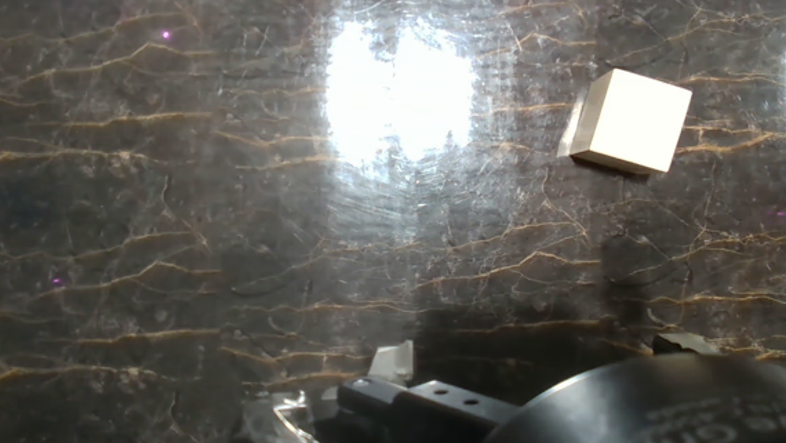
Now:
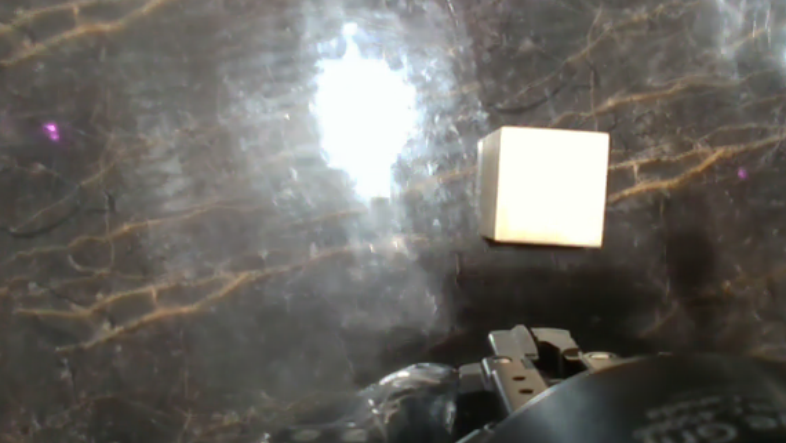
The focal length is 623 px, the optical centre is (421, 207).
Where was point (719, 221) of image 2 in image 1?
[755, 187]
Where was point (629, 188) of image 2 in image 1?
[692, 146]
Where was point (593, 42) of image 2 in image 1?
[690, 30]
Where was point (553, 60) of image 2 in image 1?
[657, 36]
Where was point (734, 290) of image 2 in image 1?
[754, 242]
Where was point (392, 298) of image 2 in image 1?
[492, 188]
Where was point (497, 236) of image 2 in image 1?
[590, 148]
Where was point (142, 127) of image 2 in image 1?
[340, 19]
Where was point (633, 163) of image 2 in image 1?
[700, 128]
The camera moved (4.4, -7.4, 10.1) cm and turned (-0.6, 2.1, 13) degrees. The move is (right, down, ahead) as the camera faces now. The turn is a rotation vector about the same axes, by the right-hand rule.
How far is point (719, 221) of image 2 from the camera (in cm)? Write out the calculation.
Same point in image 1: (755, 187)
Lens distortion: small
Corrected for the turn = (755, 187) rotated by (0.6, -2.1, -13) degrees = (713, 110)
Parallax in y = 110 - 221 = -111 px
Pixels from centre = 110 - 207 = -97 px
Depth = (focal length · move down - pixels from centre · move ahead) / parallax = (623 · (-7.4) - (-97) · 10.1) / (-111) = (-4610.2 - (-979.7)) / (-111) = -3630.5 / (-111) = 32.7 cm
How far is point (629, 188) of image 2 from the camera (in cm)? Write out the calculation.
Same point in image 1: (692, 146)
Lens distortion: small
Corrected for the turn = (692, 146) rotated by (0.6, -2.1, -13) degrees = (645, 84)
Parallax in y = 84 - 188 = -104 px
Pixels from centre = 84 - 207 = -123 px
Depth = (focal length · move down - pixels from centre · move ahead) / parallax = (623 · (-7.4) - (-123) · 10.1) / (-104) = (-4610.2 - (-1242.3)) / (-104) = -3367.9 / (-104) = 32.4 cm
